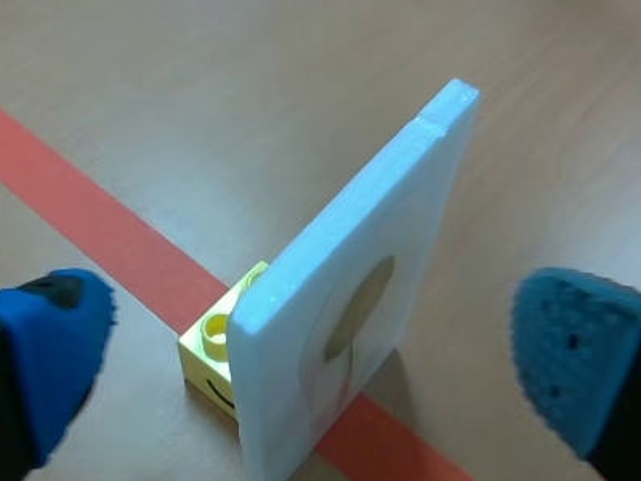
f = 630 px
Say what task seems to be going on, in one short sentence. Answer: A gripper seems to be reaching around a white tile and a yellow block to grasp something.
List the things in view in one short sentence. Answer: There is a white tile with a picture on it, a yellow toy block, a red stripe on a brownish surface, and two blue gripper fingertips.
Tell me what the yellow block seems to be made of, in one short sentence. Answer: It seems to be made of plastic.
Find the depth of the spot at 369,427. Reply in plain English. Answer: Somewhere near 15.6 cm.
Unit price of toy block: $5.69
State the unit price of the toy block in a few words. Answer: $5.69
